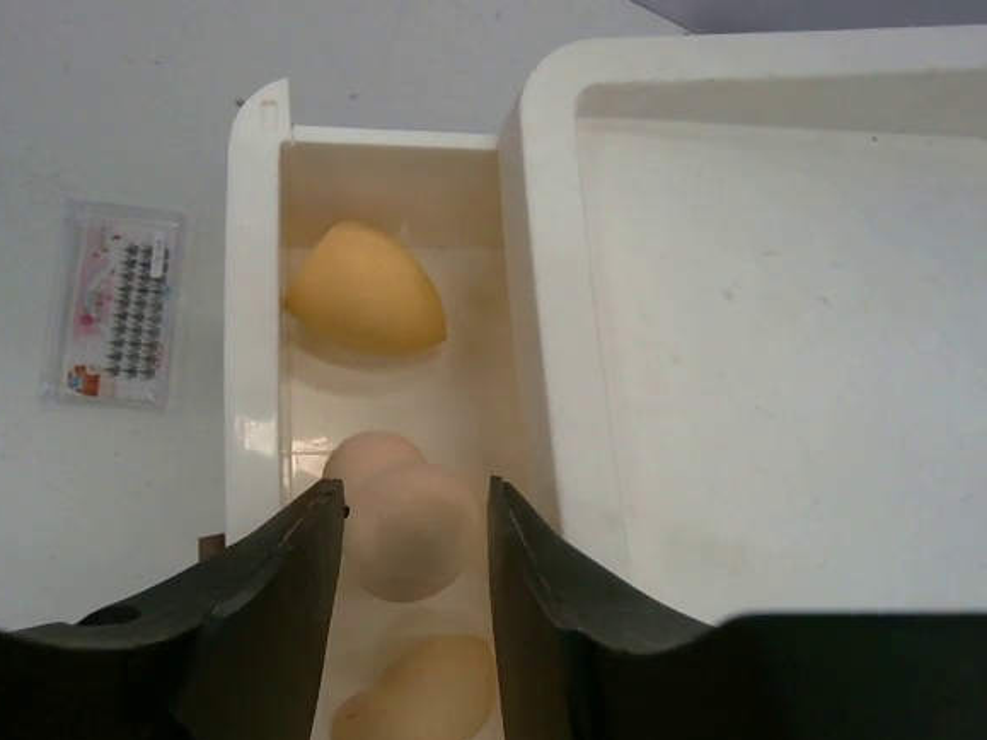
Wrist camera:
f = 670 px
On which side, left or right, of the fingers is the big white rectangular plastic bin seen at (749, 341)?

Right for the big white rectangular plastic bin seen at (749, 341).

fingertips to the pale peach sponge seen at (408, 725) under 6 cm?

no

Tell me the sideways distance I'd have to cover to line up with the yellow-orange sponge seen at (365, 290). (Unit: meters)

About 0.018 m left.

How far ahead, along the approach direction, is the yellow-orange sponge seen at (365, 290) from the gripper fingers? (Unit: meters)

That'd be 0.080 m.

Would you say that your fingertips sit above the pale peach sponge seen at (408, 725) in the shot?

Yes.

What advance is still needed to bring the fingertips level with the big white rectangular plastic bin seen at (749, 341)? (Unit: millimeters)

Around 54 mm forward.

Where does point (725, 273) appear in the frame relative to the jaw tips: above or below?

Point (725, 273) appears above the jaw tips in the frame.

